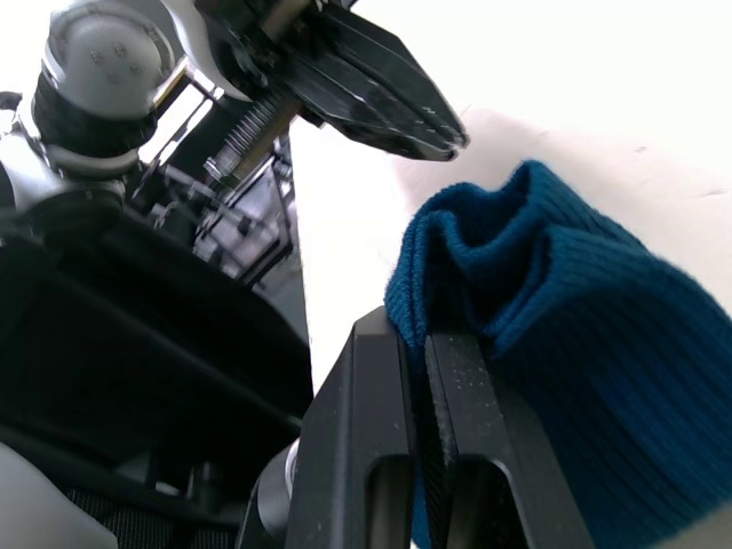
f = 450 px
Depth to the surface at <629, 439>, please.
8.2 centimeters
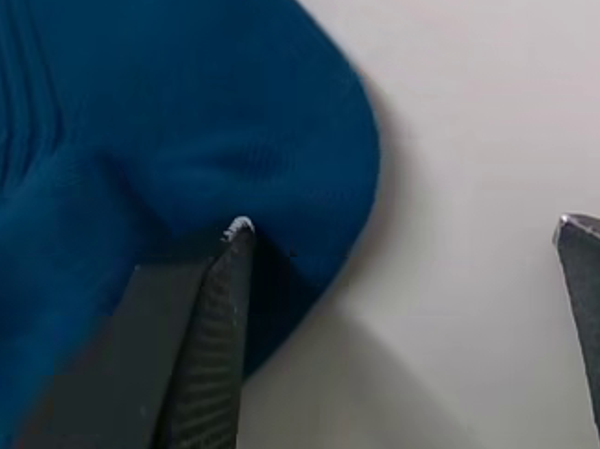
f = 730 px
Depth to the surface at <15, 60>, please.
13.3 centimeters
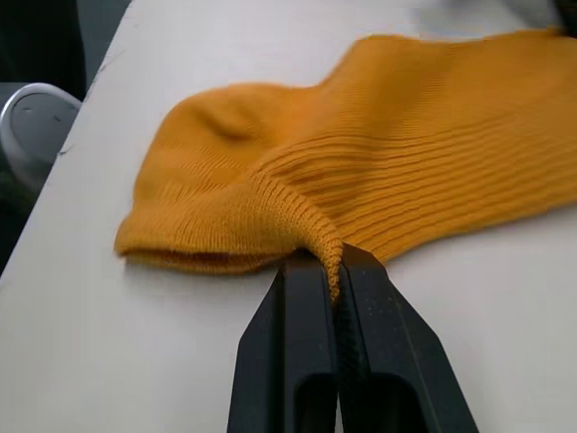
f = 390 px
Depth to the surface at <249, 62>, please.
15.1 centimeters
